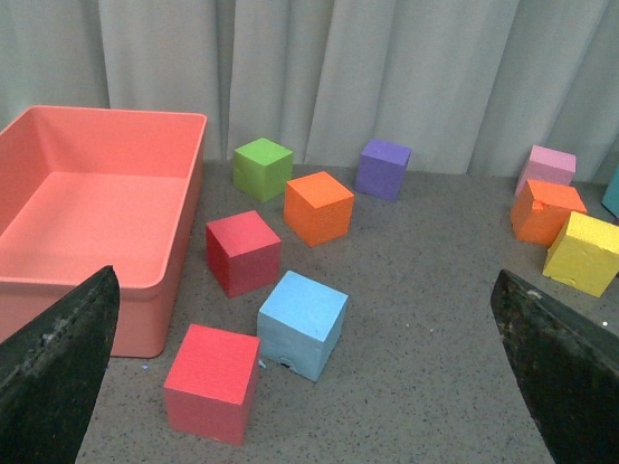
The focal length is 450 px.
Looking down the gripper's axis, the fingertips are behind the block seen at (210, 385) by 13.3cm.
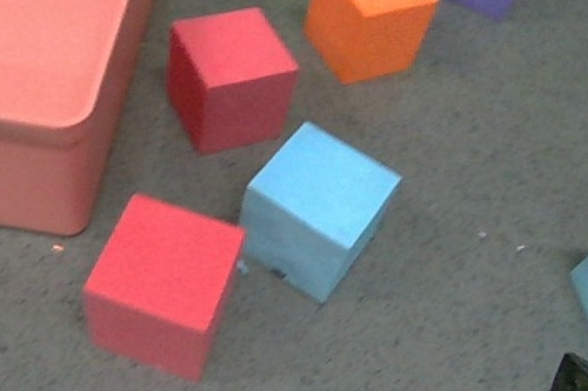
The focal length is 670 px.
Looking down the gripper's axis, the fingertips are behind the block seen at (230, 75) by 30.9cm.
